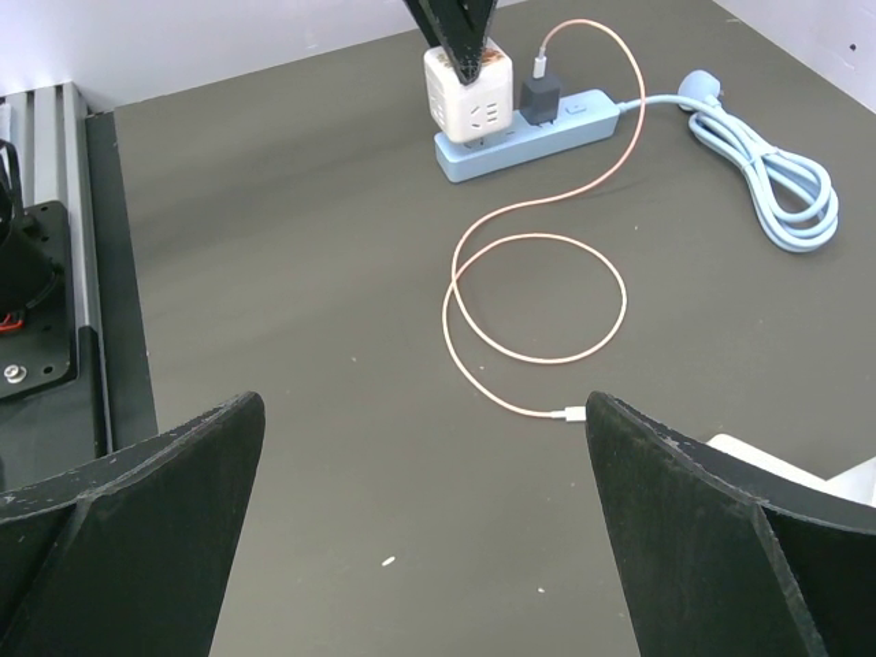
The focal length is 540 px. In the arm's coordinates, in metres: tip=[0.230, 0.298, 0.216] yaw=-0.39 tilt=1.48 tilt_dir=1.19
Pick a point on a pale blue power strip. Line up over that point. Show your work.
Pale blue power strip: at (589, 115)
Where the gripper would land: (433, 564)
Error right in the image ≈ 0.142 m
Error up in the image ≈ 0.376 m
Image right, in the arm's axes = (cos(yaw), sin(yaw)) = (cos(-0.39), sin(-0.39)) = (0.925, -0.380)
Image up, in the arm's axes = (-sin(yaw), cos(yaw)) = (0.380, 0.925)
Move = error right · image right + error up · image up = 0.142 · (0.925, -0.380) + 0.376 · (0.380, 0.925) = (0.274, 0.294) m
Goal = tip + move = (0.230, 0.298) + (0.274, 0.294) = (0.504, 0.592) m
Length of the move = √(0.274² + 0.294²) = 0.402 m
Lined up before the move (within 0.02 m)? 0.402 ≥ 0.02, so no
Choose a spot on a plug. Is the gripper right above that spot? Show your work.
Plug: at (475, 110)
Where the gripper would land: (433, 564)
Error right in the image ≈ 0.032 m
Error up in the image ≈ 0.313 m
Image right, in the arm's axes = (cos(yaw), sin(yaw)) = (cos(-0.39), sin(-0.39)) = (0.925, -0.380)
Image up, in the arm's axes = (-sin(yaw), cos(yaw)) = (0.380, 0.925)
Move = error right · image right + error up · image up = 0.032 · (0.925, -0.380) + 0.313 · (0.380, 0.925) = (0.149, 0.277) m
Goal = tip + move = (0.230, 0.298) + (0.149, 0.277) = (0.379, 0.575) m
Length of the move = √(0.149² + 0.277²) = 0.315 m
Lined up (within 0.02 m)? 0.315 ≥ 0.02, so no
